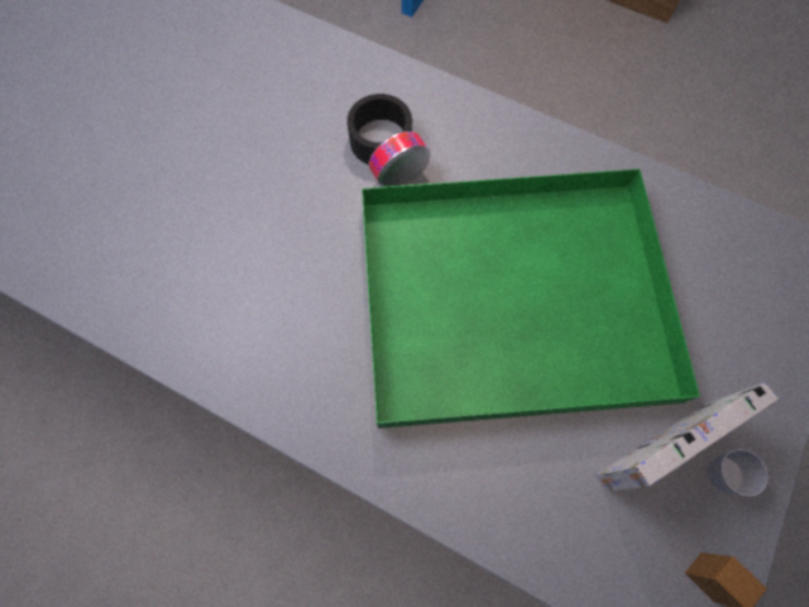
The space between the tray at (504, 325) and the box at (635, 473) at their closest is 15 millimetres.
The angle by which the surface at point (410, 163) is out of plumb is 0 deg.
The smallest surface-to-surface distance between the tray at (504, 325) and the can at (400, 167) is 10 millimetres.
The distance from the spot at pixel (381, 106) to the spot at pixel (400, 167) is 129 millimetres.
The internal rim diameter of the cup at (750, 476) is 50 millimetres.
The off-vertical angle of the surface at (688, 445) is 90 deg.
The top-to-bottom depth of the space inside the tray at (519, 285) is 44 millimetres.
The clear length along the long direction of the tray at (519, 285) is 388 millimetres.
